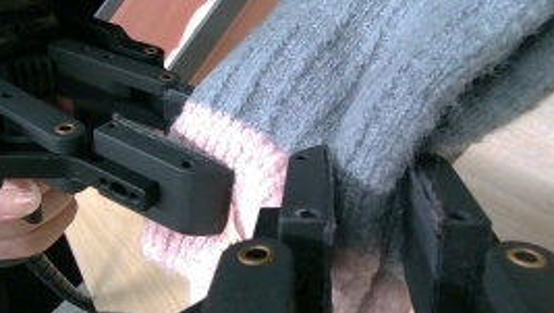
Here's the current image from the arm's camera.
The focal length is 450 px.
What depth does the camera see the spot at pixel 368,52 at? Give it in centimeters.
10.5 cm
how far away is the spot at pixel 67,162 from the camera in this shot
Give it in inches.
5.1 in
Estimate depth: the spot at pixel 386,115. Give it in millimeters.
90 mm
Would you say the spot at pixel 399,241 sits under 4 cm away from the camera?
no
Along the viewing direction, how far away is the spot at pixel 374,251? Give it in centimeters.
9.5 cm
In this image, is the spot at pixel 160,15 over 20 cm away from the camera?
yes
